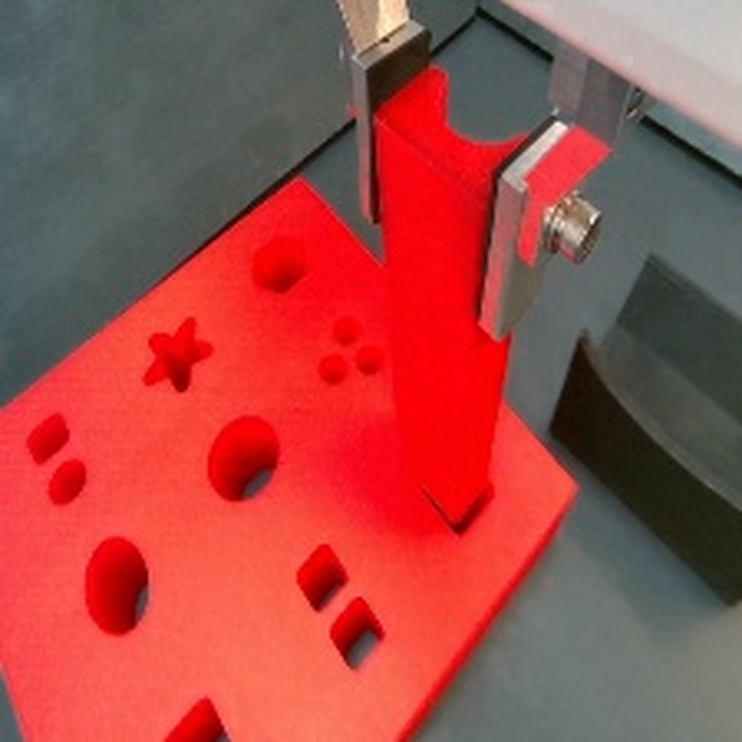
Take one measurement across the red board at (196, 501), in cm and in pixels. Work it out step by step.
Real size ≈ 22.8 cm
Edge pixels: (70, 360), (403, 735)
Apparent size = √((403 - 70)² + (735 - 360)²) = 502 px
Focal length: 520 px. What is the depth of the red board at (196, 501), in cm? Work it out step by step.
Distance from the camera = focal length · real size / apparent size = 520 · 22.8 / 502 = 23.6 cm
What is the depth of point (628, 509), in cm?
29.3
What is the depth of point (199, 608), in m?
0.23
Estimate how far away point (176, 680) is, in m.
0.21
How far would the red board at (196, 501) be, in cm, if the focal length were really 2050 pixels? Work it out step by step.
Distance from the camera = focal length · real size / apparent size = 2050 · 22.8 / 502 = 93.1 cm
